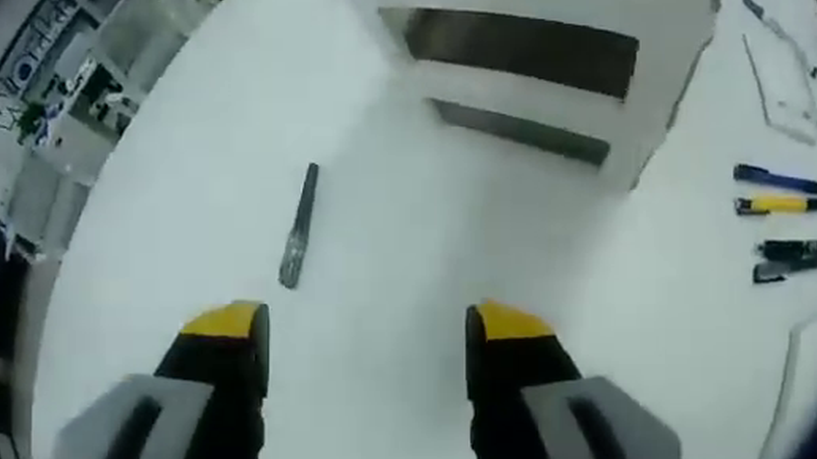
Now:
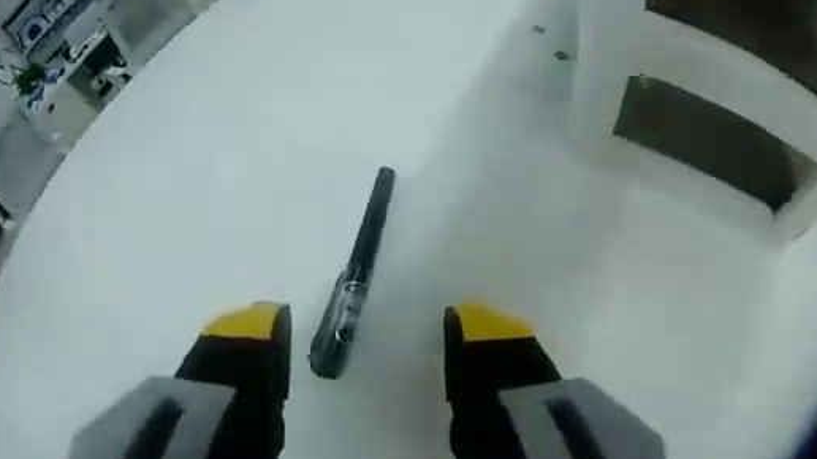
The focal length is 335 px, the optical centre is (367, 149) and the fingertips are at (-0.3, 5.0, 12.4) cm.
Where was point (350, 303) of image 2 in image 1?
[293, 257]
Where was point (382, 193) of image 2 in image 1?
[311, 183]
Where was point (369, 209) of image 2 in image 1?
[303, 195]
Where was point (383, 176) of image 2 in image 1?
[311, 170]
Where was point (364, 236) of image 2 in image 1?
[301, 215]
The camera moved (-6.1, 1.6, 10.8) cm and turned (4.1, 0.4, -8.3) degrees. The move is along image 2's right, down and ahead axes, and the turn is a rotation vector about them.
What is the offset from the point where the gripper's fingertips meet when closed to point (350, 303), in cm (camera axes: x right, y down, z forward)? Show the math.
Match in image 1: (293, 257)
Lens distortion: too large to triangulate
Depth by eye ≈ 13.7 cm
Right of the camera ≈ -0.8 cm
Down from the camera ≈ 6.8 cm
From the fingertips = (right, down, depth) - fingertips = (-0.8, 6.8, 13.7) - (-0.3, 5.0, 12.4) = (-0.5, 1.8, 1.3) cm
Is that point where the fingertips would close? maybe
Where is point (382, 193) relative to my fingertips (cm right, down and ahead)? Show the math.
Match in image 1: (311, 183)
Lens distortion: small
With the camera's turn undone = (311, 183) rotated by (-4.1, -0.4, 8.3) degrees = (302, 199)
Disparity in x = 302 - 382 = -80 px
Pixels from centre = 302 - 367 = -65 px
Depth = (focal length · move right - pixels from centre · move ahead) / disparity = (335 · (-6.1) - (-65) · 10.8) / (-80) = (-2043.5 - (-702)) / (-80) = -1341.5 / (-80) = 16.8 cm
Right of the camera = (x - centre x) · depth / focal length = (382 - 367) · 16.8 / 335 = 0.8 cm
Down from the camera = (y - centre y) · depth / focal length = (193 - 149) · 16.8 / 335 = 2.2 cm
From the fingertips = (right, down, depth) - fingertips = (0.8, 2.2, 16.8) - (-0.3, 5.0, 12.4) = (1.1, -2.8, 4.4) cm
Is that point where the fingertips would close? no
